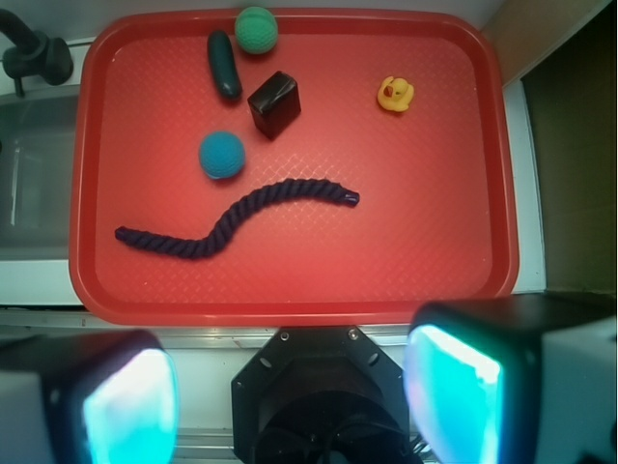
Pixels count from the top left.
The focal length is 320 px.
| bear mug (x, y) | no bear mug in view |
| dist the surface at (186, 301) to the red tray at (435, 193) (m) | 0.252 |
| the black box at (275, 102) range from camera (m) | 0.262 |
